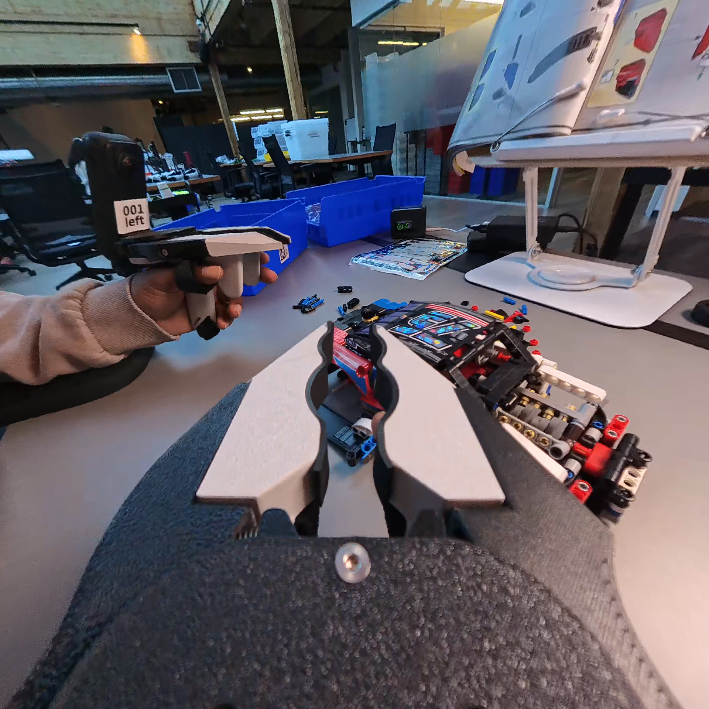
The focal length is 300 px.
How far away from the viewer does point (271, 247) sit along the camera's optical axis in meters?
0.268

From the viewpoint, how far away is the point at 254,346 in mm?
362

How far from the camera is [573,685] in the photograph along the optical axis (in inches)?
1.50

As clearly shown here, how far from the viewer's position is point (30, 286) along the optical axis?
2.985 metres

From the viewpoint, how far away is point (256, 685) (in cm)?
3.8

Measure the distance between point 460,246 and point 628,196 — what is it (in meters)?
1.612

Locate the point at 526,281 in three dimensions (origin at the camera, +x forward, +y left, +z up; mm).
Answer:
(415, -241, 101)

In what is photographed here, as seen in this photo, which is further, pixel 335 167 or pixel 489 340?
pixel 335 167

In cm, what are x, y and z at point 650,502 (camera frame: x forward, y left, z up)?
(17.2, -17.1, -8.6)

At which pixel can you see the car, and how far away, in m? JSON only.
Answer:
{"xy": [452, 330], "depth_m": 0.215}

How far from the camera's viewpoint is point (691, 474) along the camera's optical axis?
0.182 metres

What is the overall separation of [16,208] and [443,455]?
3317 mm

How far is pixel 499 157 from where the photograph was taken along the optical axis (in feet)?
1.221

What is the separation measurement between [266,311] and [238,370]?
0.142 metres

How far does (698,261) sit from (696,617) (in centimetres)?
285.9

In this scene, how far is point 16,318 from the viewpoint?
0.293 m

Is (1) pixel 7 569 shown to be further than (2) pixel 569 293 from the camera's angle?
No

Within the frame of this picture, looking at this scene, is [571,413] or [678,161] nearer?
[571,413]
